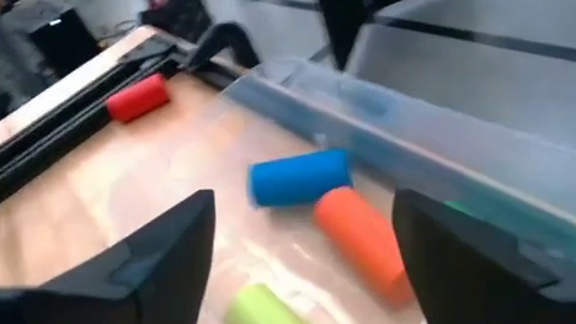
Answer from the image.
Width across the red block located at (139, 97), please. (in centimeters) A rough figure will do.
3 centimeters
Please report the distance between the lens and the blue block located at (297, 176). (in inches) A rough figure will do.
10 inches
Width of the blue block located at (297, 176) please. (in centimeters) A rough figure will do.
3 centimeters
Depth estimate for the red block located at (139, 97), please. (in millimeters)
406 millimeters
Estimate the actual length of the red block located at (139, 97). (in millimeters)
64 millimeters
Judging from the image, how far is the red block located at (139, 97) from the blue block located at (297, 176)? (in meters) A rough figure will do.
0.23 meters
